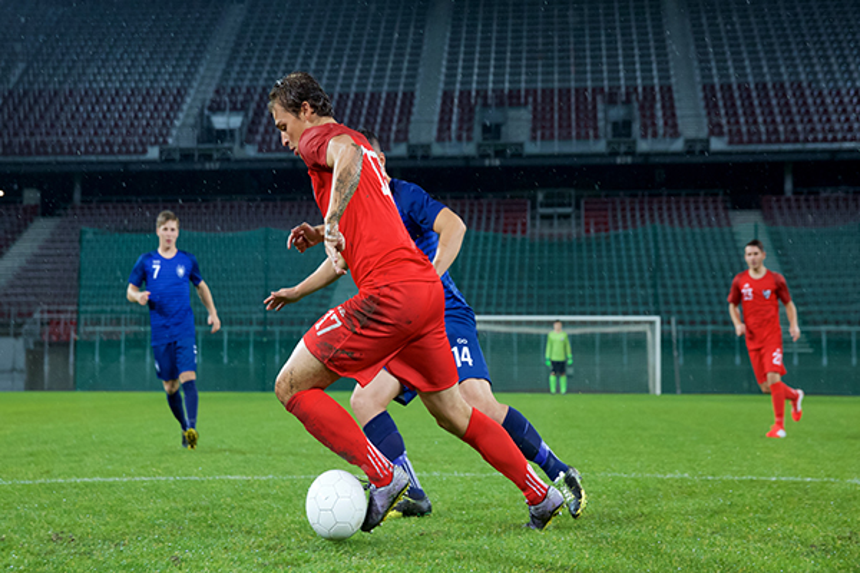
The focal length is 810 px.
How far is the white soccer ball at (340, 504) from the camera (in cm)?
316.0
